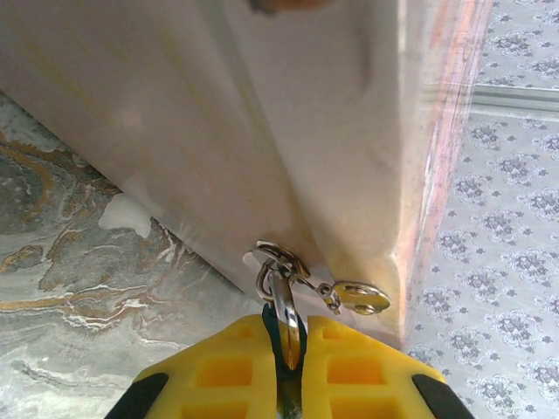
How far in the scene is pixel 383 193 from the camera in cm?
5.6

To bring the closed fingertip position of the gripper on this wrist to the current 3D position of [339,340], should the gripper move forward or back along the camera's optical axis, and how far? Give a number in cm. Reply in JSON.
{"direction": "back", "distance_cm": 1.7}

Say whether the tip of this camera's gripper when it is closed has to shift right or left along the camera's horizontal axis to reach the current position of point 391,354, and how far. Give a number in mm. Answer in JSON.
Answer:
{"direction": "right", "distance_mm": 21}

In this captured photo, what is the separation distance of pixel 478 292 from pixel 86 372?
67.5 cm

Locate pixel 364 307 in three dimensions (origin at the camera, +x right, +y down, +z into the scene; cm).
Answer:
(2.0, 2.4, 8.4)

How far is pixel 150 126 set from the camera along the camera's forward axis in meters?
0.068

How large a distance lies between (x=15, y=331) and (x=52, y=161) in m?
0.049

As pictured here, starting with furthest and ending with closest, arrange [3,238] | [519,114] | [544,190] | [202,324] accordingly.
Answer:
[519,114] → [544,190] → [202,324] → [3,238]

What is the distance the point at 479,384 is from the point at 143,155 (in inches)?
28.08

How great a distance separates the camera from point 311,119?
4.9cm

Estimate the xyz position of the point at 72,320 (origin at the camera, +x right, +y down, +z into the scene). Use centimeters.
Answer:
(-6.8, 3.6, 10.9)

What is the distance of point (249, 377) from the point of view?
69mm

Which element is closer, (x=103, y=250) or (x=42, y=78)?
(x=42, y=78)

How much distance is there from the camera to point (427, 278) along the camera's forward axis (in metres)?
0.670

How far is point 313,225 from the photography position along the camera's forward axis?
71 millimetres

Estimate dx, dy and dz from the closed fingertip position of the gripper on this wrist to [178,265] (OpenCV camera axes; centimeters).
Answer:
(-4.6, -1.1, 5.3)

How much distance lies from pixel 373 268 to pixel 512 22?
62.7cm

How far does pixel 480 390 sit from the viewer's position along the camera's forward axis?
592 millimetres

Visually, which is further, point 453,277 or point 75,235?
point 453,277

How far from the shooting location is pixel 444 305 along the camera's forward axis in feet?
2.124

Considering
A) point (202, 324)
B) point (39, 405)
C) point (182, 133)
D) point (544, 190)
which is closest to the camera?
point (182, 133)

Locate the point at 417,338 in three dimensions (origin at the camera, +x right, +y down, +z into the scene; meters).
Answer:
(0.255, 0.245, 0.651)

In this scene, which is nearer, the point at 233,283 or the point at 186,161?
the point at 186,161

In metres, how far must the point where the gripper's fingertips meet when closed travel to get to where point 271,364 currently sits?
0.027

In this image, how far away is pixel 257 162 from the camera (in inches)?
2.45

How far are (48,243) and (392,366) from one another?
0.314 feet

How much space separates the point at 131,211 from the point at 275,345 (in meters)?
0.073
